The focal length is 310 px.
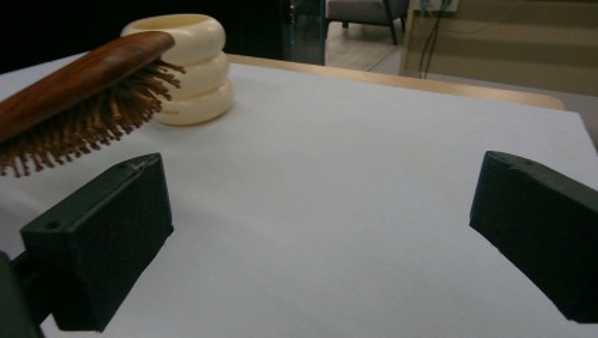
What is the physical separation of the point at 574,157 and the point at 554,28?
126.8 centimetres

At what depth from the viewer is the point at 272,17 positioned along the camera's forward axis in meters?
1.491

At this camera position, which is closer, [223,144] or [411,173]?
[411,173]

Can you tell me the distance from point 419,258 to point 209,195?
6.22 inches

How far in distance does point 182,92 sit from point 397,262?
25.9cm

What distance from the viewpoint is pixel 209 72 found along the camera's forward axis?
1.047 ft

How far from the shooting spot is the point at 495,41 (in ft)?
4.176

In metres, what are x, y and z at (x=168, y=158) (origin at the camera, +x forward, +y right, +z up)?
(0.287, -0.122, 0.010)

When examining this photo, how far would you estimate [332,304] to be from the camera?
0.163 m

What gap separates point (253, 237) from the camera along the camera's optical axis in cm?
20.5

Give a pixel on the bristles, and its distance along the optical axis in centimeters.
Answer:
(85, 123), 16.3 centimeters

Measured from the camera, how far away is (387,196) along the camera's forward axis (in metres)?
0.233

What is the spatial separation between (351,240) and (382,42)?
138.13 inches

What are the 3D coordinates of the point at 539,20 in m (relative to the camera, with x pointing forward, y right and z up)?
(1.169, 0.925, 0.571)

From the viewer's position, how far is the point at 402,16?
3409mm

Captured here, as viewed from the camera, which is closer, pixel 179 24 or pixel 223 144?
pixel 223 144

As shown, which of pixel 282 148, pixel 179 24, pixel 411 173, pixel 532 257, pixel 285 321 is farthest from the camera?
pixel 179 24

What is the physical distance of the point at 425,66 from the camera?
1.463 meters
